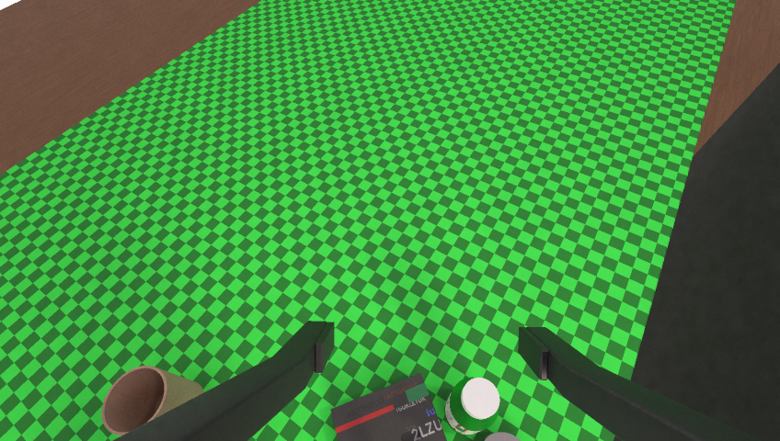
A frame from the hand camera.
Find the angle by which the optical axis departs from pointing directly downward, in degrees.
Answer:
33
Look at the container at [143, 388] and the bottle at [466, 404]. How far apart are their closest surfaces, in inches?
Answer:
11.0
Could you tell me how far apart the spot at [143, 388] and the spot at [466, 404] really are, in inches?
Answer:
14.0
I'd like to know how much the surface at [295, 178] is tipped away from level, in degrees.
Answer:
0
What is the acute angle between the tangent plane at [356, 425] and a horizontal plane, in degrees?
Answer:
0
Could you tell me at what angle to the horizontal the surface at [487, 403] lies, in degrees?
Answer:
0
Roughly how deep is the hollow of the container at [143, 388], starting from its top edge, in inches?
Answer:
3.0
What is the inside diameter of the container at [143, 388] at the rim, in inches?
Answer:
2.3
